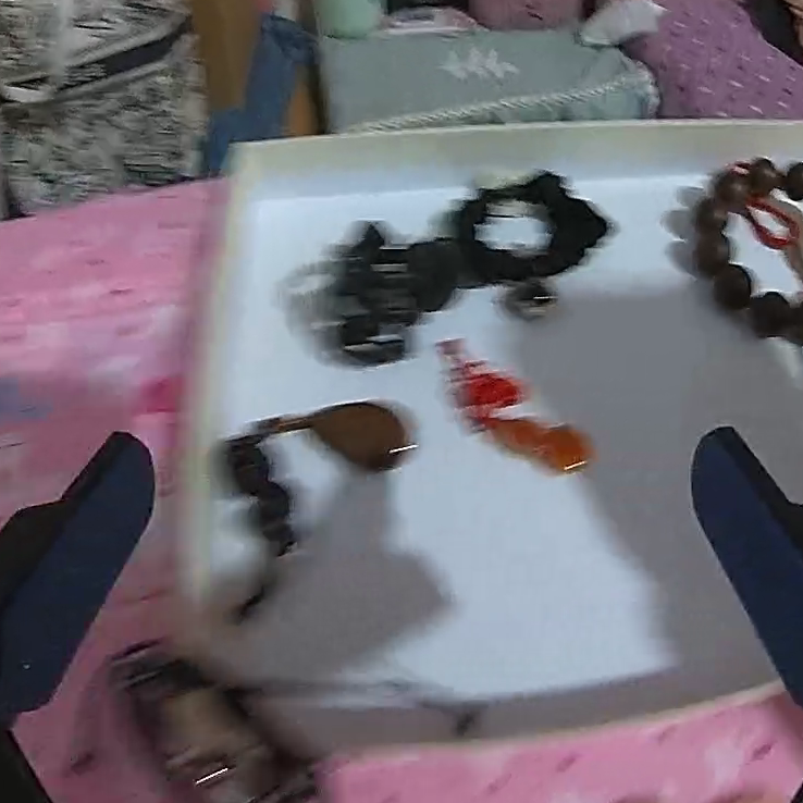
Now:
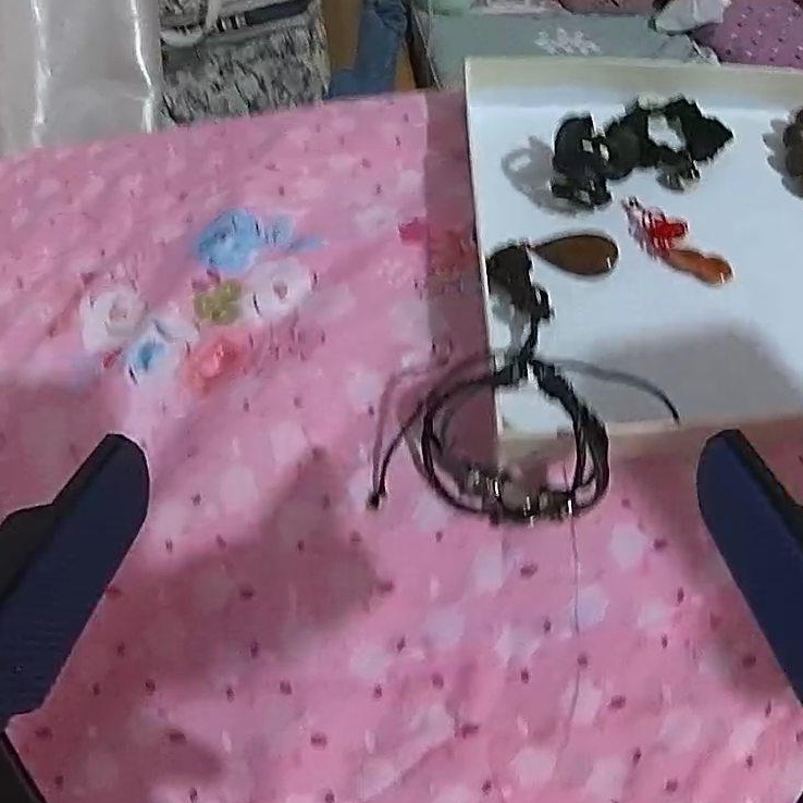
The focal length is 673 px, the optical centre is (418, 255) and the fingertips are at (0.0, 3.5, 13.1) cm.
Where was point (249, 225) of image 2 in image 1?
out of view
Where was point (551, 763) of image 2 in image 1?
out of view
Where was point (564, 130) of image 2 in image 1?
[343, 249]
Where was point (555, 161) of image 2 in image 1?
[336, 292]
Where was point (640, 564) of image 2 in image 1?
out of view
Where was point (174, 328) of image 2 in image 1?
out of view
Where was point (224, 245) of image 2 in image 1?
out of view
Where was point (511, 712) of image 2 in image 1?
out of view
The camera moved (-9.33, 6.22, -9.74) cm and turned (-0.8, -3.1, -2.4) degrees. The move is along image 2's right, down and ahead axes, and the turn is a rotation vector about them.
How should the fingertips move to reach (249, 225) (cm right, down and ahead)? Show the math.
Same point in image 1: out of view, so can't triangulate
Depth by eye ~ 35.1 cm
Right of the camera ~ -9.0 cm
Down from the camera ~ -1.6 cm
Offset = (right, down, depth) - fingertips = (-9.0, -1.6, 35.1) - (0.0, 3.5, 13.1) = (-9.0, -5.1, 22.0) cm
Between the fingers? no
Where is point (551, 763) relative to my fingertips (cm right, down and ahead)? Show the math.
Same point in image 1: out of view, so can't triangulate
Depth by eye ~ 18.6 cm
Right of the camera ~ 4.7 cm
Down from the camera ~ 18.1 cm
Offset = (right, down, depth) - fingertips = (4.7, 18.1, 18.6) - (0.0, 3.5, 13.1) = (4.7, 14.6, 5.5) cm
Between the fingers? no
